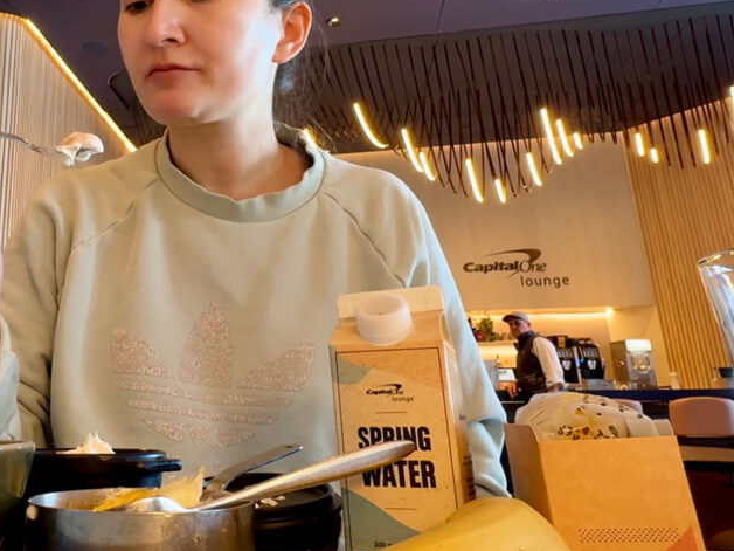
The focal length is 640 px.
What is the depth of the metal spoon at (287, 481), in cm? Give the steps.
Edge pixels: (127, 511), (415, 445)
Real size parallel to the image plane: about 19.9 cm
Size in the image = sqrt((415 - 127)^2 + (511 - 445)^2) = 295 px
Distance = focal length * real size / size in the image = 640 * 19.9 / 295 = 43.2 cm
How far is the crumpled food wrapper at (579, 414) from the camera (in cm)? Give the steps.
Edge pixels: (514, 422), (656, 422)
Real size parallel to the image plane: about 9.9 cm
Size in the image = 656 - 514 = 142 px
Distance = focal length * real size / size in the image = 640 * 9.9 / 142 = 44.6 cm
